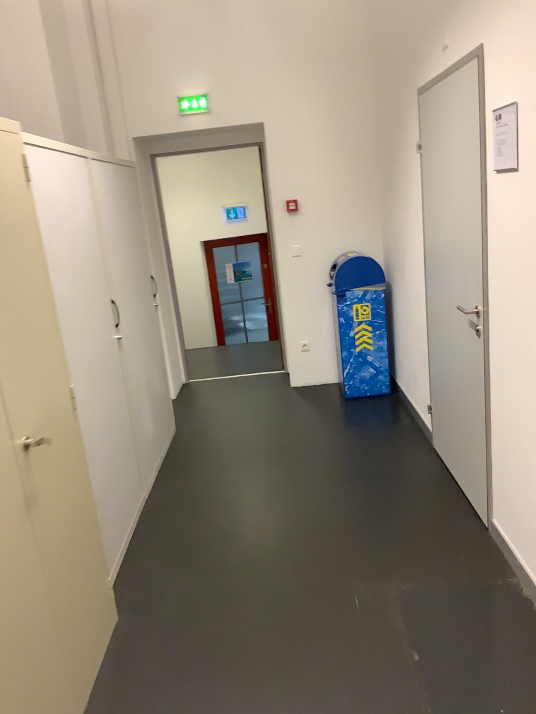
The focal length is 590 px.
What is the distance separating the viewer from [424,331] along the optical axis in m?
3.33

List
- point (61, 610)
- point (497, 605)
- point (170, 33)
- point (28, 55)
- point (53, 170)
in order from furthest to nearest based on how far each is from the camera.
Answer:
point (170, 33)
point (28, 55)
point (53, 170)
point (497, 605)
point (61, 610)

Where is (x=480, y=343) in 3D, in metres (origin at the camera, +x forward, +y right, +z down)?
(2.45, 0.88, -0.03)

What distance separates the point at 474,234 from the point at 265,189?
245 cm

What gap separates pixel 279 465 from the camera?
3.56m

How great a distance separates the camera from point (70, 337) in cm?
232

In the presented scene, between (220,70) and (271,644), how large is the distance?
12.8 feet

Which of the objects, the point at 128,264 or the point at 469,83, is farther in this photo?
the point at 128,264

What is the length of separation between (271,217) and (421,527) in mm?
2774

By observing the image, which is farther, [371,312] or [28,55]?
[371,312]

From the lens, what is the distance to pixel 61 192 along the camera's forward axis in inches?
96.3

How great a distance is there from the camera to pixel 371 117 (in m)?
4.49

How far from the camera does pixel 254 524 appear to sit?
2947mm

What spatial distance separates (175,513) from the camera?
3.12m

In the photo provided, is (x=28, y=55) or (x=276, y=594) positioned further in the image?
(x=28, y=55)

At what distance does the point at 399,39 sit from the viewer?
347 cm

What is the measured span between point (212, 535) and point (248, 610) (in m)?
0.60

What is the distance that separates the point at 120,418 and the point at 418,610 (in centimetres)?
167

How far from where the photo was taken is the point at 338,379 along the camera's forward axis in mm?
4965

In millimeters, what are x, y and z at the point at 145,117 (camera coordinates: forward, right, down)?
(4477, -917, -1751)

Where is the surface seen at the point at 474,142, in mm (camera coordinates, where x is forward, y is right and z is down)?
(2316, 811, -808)

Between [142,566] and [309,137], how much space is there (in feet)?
10.9

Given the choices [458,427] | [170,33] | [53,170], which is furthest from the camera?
[170,33]
